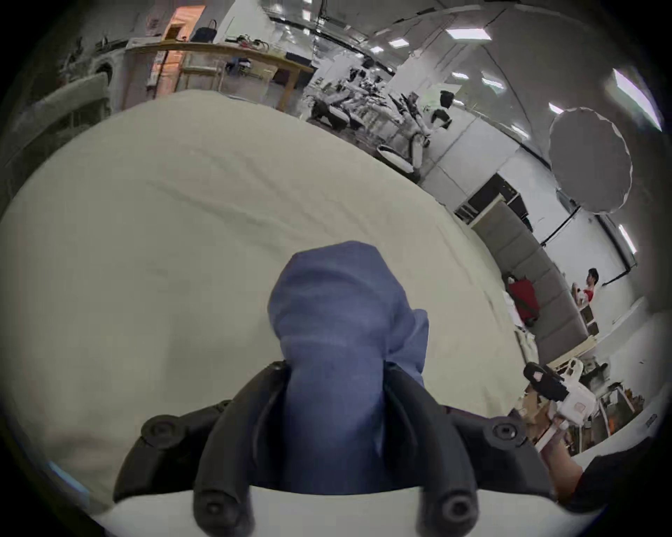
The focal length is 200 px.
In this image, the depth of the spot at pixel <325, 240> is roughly 30.0 centimetres.
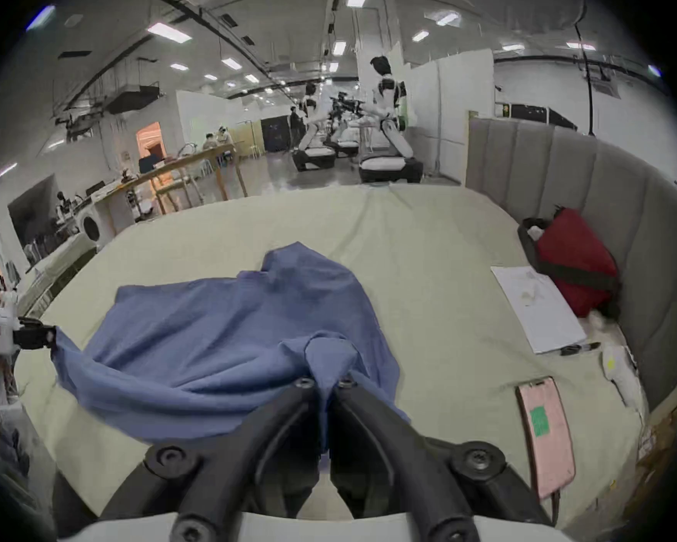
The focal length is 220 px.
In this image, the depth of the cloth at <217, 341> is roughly 27.9 centimetres.
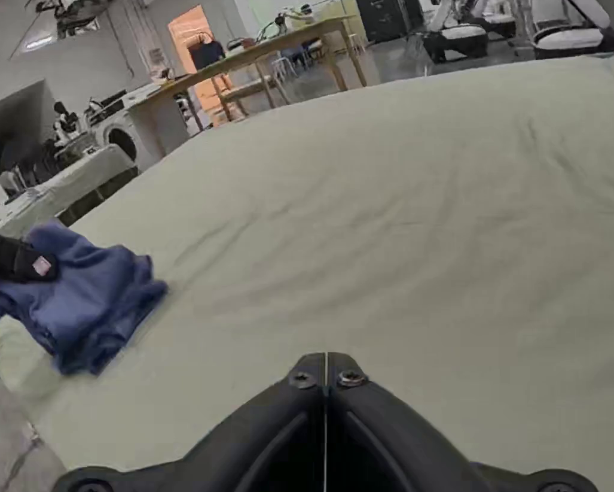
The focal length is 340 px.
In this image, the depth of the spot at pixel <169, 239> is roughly 52.7 centimetres.
